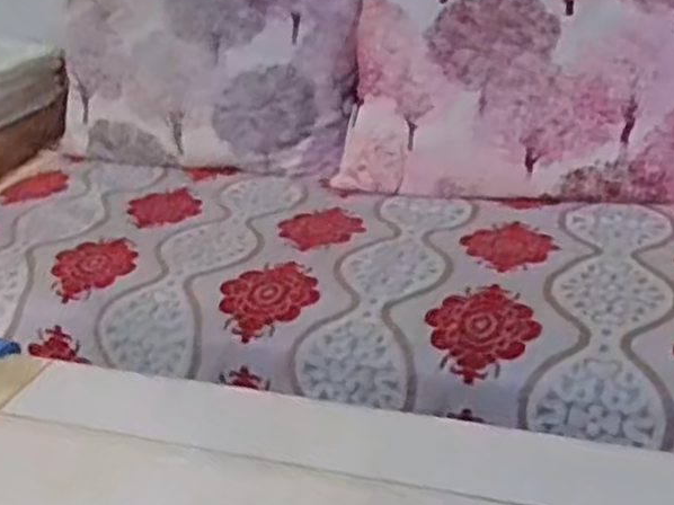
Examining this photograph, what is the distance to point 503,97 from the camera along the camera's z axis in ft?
4.406

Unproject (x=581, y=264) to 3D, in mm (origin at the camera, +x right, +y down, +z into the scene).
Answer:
(321, 16, 1166)

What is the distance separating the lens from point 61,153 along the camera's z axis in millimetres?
1598

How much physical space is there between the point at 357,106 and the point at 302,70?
0.112 meters

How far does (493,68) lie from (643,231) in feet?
1.080

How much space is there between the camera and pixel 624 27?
4.169 feet

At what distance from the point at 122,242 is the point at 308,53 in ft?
1.523

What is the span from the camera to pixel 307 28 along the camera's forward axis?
4.782 feet

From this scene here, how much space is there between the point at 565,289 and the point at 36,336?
0.703 metres

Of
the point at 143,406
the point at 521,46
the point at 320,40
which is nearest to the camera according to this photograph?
the point at 143,406

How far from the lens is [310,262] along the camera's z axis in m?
1.215

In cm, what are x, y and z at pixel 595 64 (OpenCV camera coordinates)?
(37.4, -27.2, 127.9)

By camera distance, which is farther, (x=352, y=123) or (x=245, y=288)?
(x=352, y=123)

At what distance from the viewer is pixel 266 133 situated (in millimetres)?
1470

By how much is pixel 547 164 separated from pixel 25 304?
2.604 feet

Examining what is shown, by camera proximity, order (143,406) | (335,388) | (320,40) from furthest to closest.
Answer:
1. (320,40)
2. (335,388)
3. (143,406)

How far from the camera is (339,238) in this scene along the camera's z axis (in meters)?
1.276

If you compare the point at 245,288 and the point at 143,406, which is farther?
the point at 245,288

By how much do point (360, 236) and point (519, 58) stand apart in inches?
14.26

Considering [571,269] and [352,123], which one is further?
[352,123]

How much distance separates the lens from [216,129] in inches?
58.12

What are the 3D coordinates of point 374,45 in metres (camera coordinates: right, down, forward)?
(0.063, -0.349, 1.470)

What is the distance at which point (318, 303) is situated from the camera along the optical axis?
1133mm
